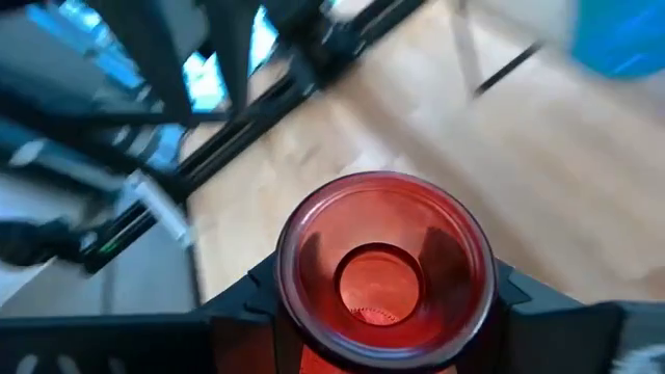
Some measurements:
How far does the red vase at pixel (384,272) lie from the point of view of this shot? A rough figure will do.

91mm.

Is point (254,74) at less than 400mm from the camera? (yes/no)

No.

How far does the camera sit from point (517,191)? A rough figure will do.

352mm.

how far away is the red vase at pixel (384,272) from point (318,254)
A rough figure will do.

20mm.

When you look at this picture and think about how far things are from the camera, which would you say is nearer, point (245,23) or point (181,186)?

Point (245,23).

